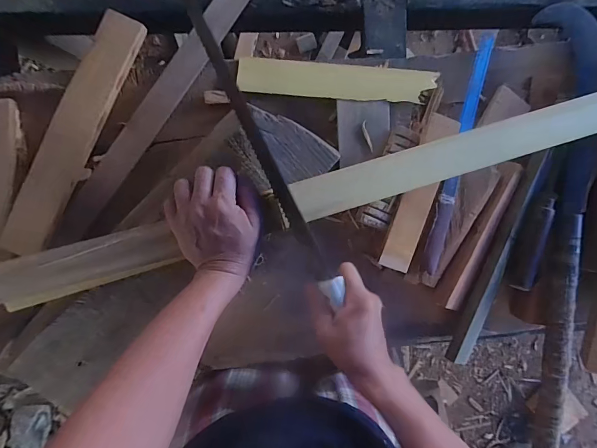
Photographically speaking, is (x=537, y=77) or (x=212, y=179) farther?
(x=537, y=77)

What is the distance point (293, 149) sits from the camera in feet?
1.364

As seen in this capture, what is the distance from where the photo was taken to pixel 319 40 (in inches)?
42.17

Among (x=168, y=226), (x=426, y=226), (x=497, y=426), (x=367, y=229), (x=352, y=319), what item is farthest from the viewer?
(x=497, y=426)

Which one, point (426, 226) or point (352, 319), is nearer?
point (352, 319)

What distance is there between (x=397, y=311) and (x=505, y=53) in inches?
15.43

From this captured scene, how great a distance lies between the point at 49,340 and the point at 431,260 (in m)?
0.471

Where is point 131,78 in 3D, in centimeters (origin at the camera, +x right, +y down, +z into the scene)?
(-21.2, -18.6, 48.9)

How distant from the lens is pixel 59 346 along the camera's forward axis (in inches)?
17.86

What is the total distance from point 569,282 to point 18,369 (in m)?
0.681

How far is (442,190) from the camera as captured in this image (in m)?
0.467

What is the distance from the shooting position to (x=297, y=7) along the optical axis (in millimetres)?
493

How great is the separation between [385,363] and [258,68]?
0.391 m

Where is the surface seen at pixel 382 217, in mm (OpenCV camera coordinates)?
(110, -8, 464)

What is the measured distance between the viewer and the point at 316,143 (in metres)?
0.416

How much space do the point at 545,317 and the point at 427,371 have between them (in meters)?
0.882

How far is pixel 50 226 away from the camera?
1.556ft

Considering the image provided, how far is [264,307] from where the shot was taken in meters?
0.531

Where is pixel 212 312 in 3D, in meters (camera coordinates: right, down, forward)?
(-0.079, 0.084, 0.354)

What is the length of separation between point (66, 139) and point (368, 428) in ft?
1.617

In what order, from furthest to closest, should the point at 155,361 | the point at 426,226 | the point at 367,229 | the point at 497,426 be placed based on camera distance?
the point at 497,426
the point at 367,229
the point at 426,226
the point at 155,361

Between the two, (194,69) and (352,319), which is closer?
(352,319)

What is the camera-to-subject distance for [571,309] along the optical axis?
44.3cm
